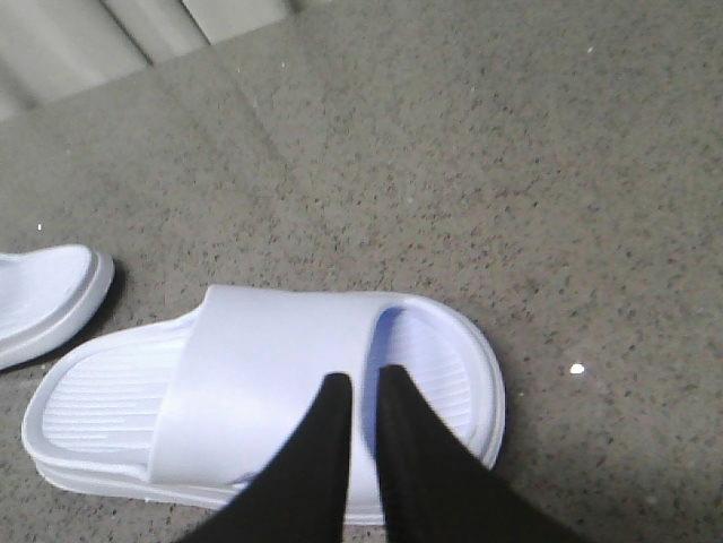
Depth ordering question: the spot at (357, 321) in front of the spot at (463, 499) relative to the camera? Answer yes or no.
no
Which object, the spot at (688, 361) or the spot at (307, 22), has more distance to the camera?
Probably the spot at (307, 22).
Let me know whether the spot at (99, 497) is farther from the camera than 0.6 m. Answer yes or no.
no
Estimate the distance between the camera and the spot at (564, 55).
0.345 m, roughly.
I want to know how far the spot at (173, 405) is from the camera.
Estimated at 0.210 m.
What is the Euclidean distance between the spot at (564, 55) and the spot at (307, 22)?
It comes to 0.260 m.
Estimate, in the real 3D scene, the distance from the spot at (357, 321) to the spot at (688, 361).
It comes to 0.125 m.
